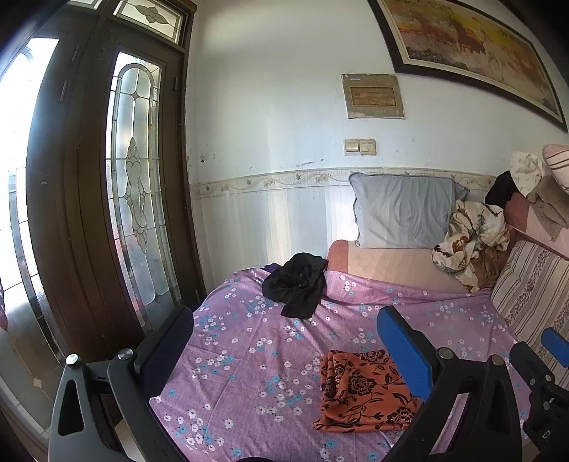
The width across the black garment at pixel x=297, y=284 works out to 9.6 inches.
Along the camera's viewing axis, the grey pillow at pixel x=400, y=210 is 36.2 inches out.
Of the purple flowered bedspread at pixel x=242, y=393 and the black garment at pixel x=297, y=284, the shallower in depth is the purple flowered bedspread.
